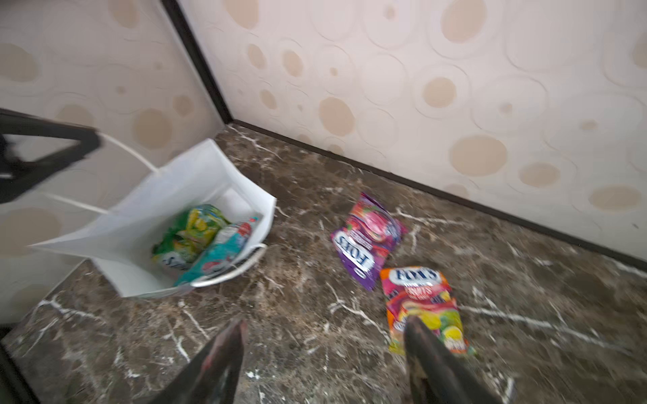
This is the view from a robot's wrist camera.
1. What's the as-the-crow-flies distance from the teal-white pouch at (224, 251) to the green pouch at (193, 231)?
0.085 m
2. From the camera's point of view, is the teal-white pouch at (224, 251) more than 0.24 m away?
yep
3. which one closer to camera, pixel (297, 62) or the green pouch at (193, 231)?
the green pouch at (193, 231)
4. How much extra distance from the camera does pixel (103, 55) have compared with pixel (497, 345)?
0.122 m
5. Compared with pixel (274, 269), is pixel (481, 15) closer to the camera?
yep
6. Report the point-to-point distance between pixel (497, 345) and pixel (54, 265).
0.956 m
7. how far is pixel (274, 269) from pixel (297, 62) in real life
0.449 m
